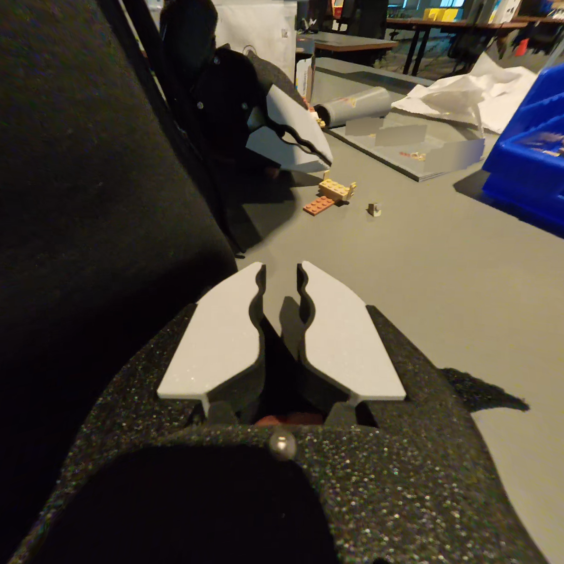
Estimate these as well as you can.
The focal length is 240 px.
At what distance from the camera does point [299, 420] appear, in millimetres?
122 millimetres
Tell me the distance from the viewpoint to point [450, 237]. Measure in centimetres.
21.6 centimetres
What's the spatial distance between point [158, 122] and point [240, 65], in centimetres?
17.6 centimetres
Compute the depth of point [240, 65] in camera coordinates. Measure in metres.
0.218 metres
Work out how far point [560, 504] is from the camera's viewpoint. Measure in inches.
4.0 inches
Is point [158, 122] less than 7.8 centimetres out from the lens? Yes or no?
No
